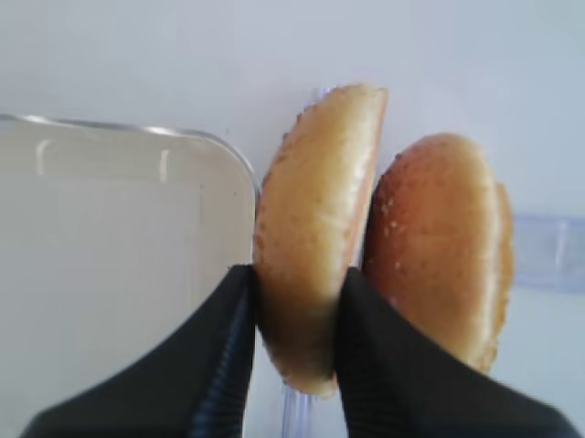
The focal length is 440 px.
I wonder if the spot at (373, 228) is further away from the camera than the spot at (28, 394). True or false?
False.
which is deeper the spot at (221, 51) or the spot at (414, 343)
The spot at (221, 51).
depth of the spot at (488, 117) relative to the spot at (517, 400), how much more
Report lengths in inches.
5.4 inches.
How far does the camera sit from the spot at (247, 320)? Report lengths in inches.
4.1 inches.
How far off is the spot at (28, 394) from the spot at (488, 117)? Report lengths in inches.
10.8 inches.
